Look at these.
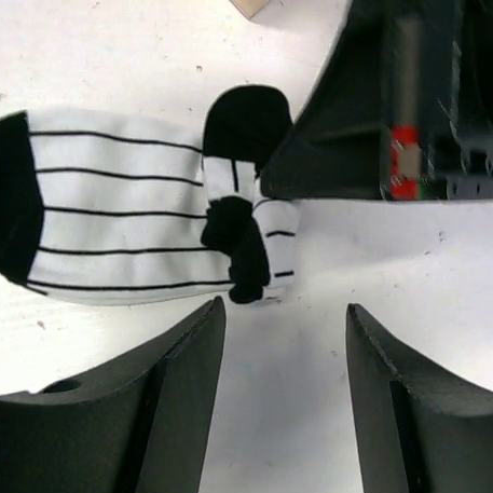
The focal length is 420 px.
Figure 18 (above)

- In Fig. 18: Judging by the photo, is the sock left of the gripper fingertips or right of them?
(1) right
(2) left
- 2
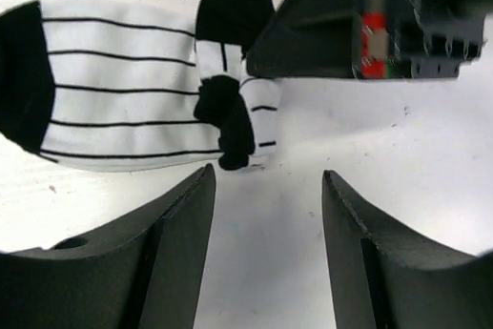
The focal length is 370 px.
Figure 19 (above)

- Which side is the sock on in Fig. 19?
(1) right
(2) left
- 2
